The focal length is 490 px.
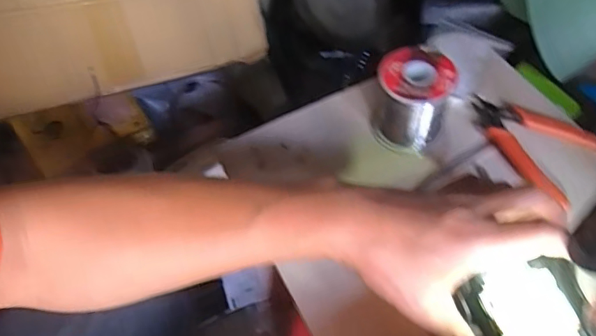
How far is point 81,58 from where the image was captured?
0.629 m

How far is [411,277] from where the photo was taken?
0.977ft

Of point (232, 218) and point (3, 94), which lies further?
point (3, 94)

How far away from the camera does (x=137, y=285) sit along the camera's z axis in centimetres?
33.2

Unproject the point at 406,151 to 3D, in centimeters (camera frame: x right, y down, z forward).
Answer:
(9.7, -1.5, 43.9)

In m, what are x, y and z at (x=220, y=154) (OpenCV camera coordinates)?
(-0.073, -0.013, 0.459)

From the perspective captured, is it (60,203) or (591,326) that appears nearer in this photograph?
(591,326)

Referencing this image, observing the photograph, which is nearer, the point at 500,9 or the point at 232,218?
the point at 232,218

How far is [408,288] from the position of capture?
299mm

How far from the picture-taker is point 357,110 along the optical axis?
464mm

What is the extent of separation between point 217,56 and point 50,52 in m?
0.213

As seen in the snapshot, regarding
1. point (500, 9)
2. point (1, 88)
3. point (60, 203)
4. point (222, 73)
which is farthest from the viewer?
point (222, 73)

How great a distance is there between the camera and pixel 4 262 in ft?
1.026

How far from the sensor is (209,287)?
0.712 metres

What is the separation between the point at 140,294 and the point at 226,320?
1.695 feet

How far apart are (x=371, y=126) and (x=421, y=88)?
7.5cm

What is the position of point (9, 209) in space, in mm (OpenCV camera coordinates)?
(-183, 26, 312)

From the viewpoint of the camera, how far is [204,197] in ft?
1.046

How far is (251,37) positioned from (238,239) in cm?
44.9

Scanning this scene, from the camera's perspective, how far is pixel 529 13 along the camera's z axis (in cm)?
72.5

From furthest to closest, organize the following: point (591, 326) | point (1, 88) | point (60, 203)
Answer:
point (1, 88) → point (60, 203) → point (591, 326)

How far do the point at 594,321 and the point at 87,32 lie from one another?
61.8 centimetres
